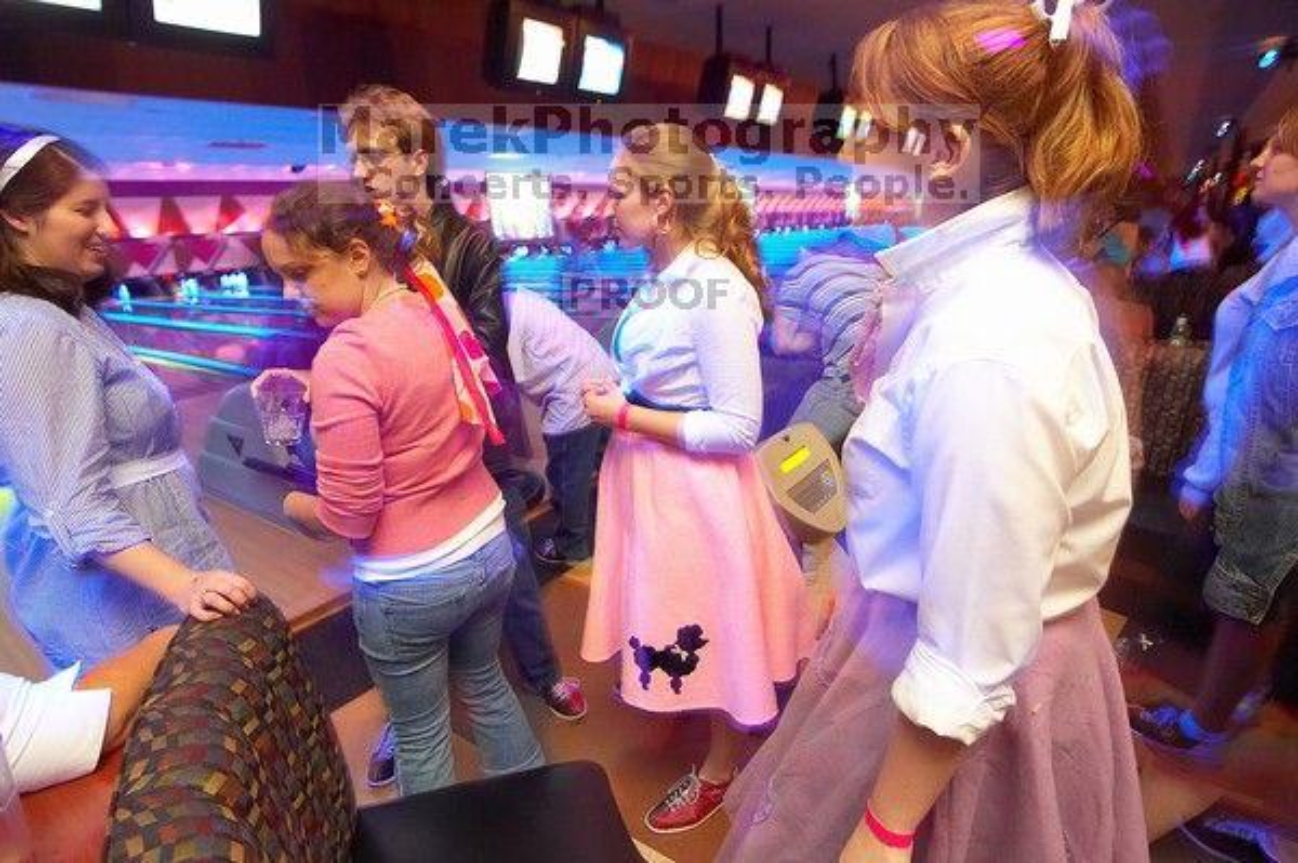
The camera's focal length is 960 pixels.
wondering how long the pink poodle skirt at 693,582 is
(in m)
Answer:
0.65
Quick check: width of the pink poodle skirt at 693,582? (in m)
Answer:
0.46
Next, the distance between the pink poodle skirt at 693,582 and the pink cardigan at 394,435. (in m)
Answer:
0.73
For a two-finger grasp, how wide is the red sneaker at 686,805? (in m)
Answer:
0.11
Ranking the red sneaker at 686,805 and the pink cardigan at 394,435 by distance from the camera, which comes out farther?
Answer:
red sneaker
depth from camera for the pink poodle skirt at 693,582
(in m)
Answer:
2.05
